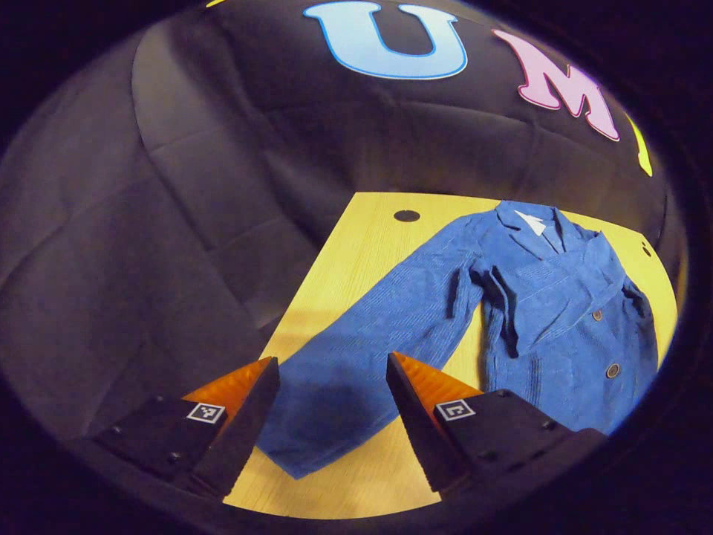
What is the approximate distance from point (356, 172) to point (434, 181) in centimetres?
19.3

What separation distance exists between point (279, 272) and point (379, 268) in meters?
0.544

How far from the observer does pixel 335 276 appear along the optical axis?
0.318m

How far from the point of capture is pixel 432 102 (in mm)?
359

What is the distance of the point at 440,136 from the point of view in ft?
1.394

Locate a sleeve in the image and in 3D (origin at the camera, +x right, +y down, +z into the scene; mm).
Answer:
(367, 349), at (12, 89, 216)

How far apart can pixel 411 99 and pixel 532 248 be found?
1.287 feet

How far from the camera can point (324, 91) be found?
1.201 ft

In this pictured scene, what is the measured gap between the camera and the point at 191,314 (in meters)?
0.563

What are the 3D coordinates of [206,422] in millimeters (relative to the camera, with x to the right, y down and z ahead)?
(-51, 63, 54)

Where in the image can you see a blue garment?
[559, 305]

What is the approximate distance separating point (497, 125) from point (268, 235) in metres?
0.697

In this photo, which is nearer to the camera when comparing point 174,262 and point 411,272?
point 411,272

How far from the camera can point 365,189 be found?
581 mm

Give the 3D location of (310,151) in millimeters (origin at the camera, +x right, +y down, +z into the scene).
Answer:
(-106, -325, 511)

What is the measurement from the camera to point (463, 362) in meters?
0.199

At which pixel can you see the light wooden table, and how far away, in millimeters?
[352,244], 375 millimeters

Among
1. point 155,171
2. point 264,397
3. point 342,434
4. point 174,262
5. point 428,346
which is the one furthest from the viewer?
point 174,262

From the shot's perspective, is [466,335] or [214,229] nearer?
[466,335]

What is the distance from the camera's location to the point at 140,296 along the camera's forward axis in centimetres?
42.5
